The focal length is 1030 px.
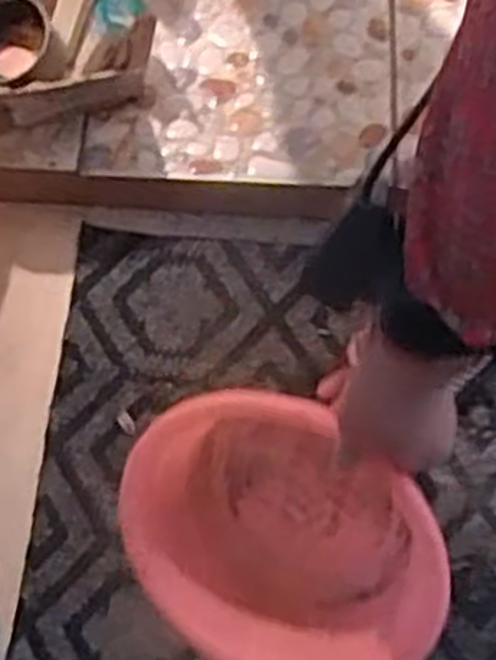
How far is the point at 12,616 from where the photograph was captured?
94.8 centimetres

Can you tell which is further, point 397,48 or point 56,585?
point 397,48

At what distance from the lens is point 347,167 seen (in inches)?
39.42

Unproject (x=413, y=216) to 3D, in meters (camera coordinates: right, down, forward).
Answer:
(0.076, -0.053, 0.474)

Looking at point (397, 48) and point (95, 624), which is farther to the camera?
point (397, 48)

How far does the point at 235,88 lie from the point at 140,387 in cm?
31.8

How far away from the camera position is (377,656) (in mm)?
787

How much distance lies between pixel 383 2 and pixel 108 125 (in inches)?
12.76

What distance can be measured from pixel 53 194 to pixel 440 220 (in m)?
0.66

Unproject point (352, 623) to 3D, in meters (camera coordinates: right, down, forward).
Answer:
(0.079, 0.224, 0.815)

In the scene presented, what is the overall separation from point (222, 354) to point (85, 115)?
27.3 cm

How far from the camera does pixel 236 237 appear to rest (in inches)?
41.06

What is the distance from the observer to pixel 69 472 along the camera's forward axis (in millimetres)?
977

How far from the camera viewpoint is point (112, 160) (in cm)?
100.0

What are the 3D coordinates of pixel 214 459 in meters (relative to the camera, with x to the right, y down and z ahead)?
(-0.027, 0.103, 0.831)

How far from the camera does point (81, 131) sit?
998mm

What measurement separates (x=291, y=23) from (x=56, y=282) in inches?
14.38

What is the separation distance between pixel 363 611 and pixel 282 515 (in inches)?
3.68

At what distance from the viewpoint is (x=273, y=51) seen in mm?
1048

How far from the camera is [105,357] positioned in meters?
1.01
